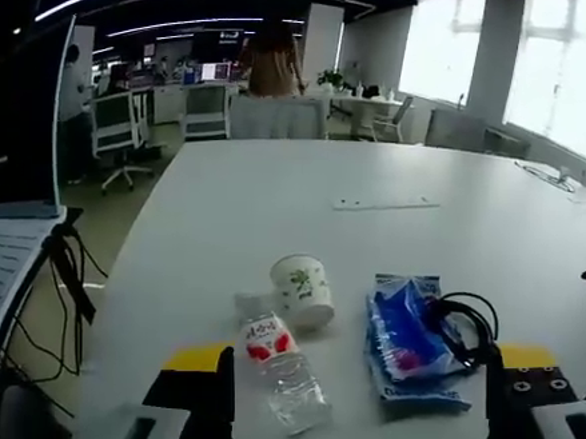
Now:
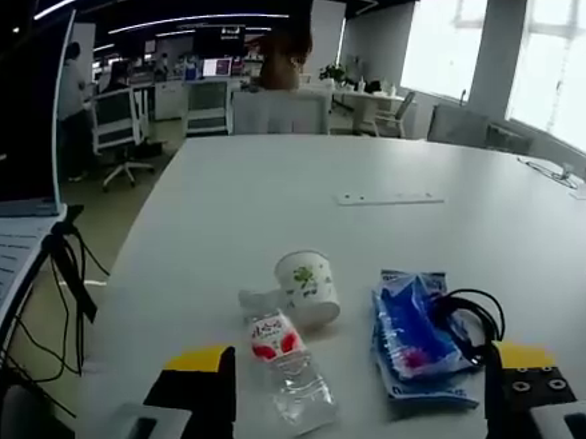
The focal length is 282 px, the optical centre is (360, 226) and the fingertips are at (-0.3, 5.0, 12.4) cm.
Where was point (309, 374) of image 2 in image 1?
[302, 375]
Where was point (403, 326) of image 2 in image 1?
[396, 329]
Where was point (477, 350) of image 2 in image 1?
[470, 353]
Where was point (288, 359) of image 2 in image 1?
[281, 360]
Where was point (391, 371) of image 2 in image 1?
[384, 373]
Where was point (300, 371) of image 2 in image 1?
[293, 371]
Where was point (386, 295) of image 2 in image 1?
[379, 298]
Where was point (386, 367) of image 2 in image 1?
[379, 369]
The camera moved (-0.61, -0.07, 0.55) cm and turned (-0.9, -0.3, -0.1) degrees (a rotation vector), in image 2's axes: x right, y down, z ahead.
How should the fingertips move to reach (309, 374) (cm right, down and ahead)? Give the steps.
Match in image 1: (302, 375)
Lens distortion: too large to triangulate
Depth by eye ≈ 24.2 cm
Right of the camera ≈ -5.0 cm
Down from the camera ≈ 14.3 cm
From the fingertips = (right, down, depth) − fingertips = (-5.0, 14.3, 24.2) − (-0.3, 5.0, 12.4) = (-4.7, 9.3, 11.8) cm
Between the fingers? no
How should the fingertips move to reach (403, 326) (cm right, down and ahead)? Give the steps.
Match in image 1: (396, 329)
Lens distortion: small
Without the rotation = (396, 329) rotated by (0.9, 0.3, 0.1) degrees = (397, 324)
Shift in x = 397 − 403 = -6 px, too small to triangulate
Depth by eye ≈ 31.6 cm
Right of the camera ≈ 5.1 cm
Down from the camera ≈ 11.8 cm
From the fingertips = (right, down, depth) − fingertips = (5.1, 11.8, 31.6) − (-0.3, 5.0, 12.4) = (5.4, 6.8, 19.2) cm
Between the fingers? no
